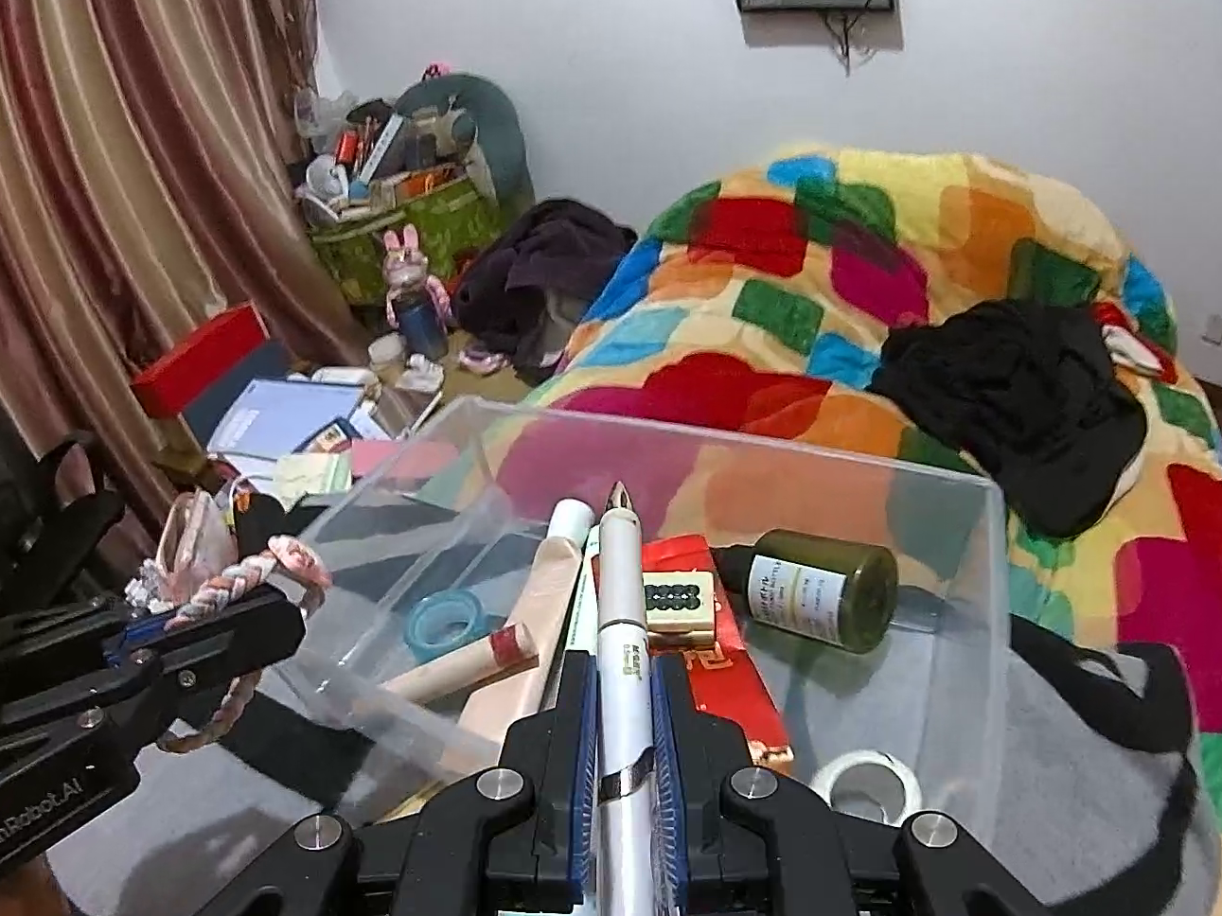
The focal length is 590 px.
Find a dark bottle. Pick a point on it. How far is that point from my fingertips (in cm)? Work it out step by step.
Where the fingertips would meet: pixel (618, 687), depth ≈ 12.9 cm
Dark bottle: pixel (822, 590), depth ≈ 20.0 cm
Forward = object depth - fingertip depth = 20.0 - 12.9 = 7.1 cm
Right of the fingertips ≈ 7.4 cm
Down from the fingertips ≈ -1.3 cm
Distance = √(forward² + right² + down²) = √(7.1² + 7.4² + (-1.3)²) = 10.3 cm
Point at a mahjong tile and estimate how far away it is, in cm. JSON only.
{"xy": [675, 600], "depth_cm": 22.2}
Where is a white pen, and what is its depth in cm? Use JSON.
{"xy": [623, 657], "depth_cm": 11.8}
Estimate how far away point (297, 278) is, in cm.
155.1
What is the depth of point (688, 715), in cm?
9.7
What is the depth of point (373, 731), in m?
0.21
